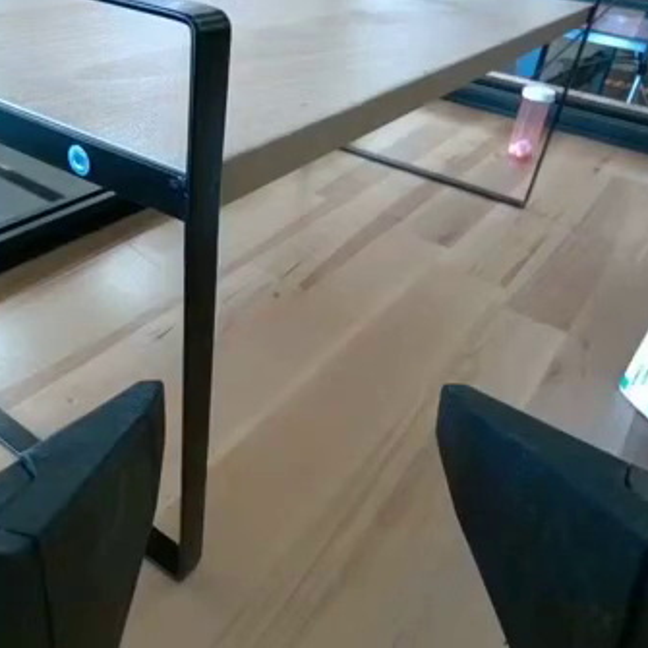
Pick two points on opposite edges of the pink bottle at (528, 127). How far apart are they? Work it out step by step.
Physical span ≈ 6.9 cm
Edges: (519, 159), (541, 85)
Span in pixels = sqrt((541 - 519)^2 + (159 - 85)^2) = 77 px
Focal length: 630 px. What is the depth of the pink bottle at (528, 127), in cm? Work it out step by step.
Distance from the camera = focal length * physical span / span in pixels = 630 * 6.9 / 77 = 56.5 cm
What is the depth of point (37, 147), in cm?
16.5
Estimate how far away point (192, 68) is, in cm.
11.9
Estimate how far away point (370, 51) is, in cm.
23.9
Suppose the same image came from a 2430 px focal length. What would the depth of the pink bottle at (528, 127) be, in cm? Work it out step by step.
Distance from the camera = focal length * physical span / span in pixels = 2430 * 6.9 / 77 = 217.8 cm
